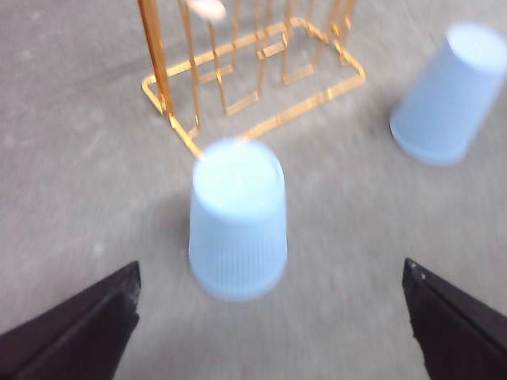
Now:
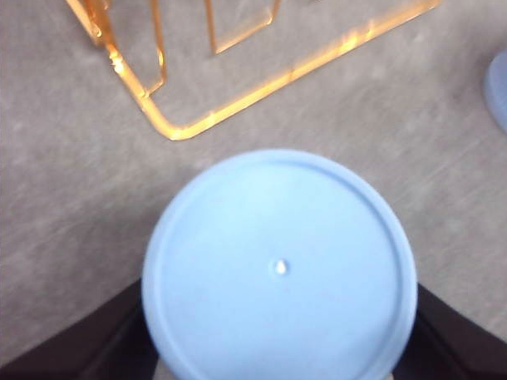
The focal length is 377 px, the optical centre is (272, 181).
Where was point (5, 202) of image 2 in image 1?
[115, 190]
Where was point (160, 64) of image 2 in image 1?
[197, 122]
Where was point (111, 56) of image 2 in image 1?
[170, 119]
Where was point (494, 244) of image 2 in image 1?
[392, 211]
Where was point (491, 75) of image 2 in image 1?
[392, 120]
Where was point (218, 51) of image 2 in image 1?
[228, 114]
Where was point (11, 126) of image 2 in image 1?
[117, 154]
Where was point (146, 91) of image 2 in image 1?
[188, 135]
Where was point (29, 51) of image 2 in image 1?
[126, 118]
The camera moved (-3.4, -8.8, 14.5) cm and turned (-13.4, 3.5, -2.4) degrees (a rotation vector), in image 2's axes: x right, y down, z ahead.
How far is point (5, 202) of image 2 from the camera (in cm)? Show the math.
Match in image 1: (115, 190)
Lens distortion: small
Corrected for the turn = (115, 190) rotated by (13.4, -3.5, 2.4) degrees = (85, 92)
Shift in y = 92 - 202 = -110 px
Pixels from centre = 92 - 181 = -89 px
Depth = (focal length × move down - pixels from centre × move ahead) / shift = (377 × (-8.8) - (-89) × 14.5) / (-110) = (-3317.6 - (-1290.5)) / (-110) = -2027.1 / (-110) = 18.4 cm
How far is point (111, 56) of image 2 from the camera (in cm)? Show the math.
Match in image 1: (170, 119)
Lens distortion: small
Corrected for the turn = (170, 119) rotated by (13.4, -3.5, 2.4) degrees = (141, 15)
Shift in y = 15 - 56 = -41 px
Pixels from centre = 15 - 181 = -166 px
Depth = (focal length × move down - pixels from centre × move ahead) / shift = (377 × (-8.8) - (-166) × 14.5) / (-41) = (-3317.6 - (-2407)) / (-41) = -910.6 / (-41) = 22.2 cm
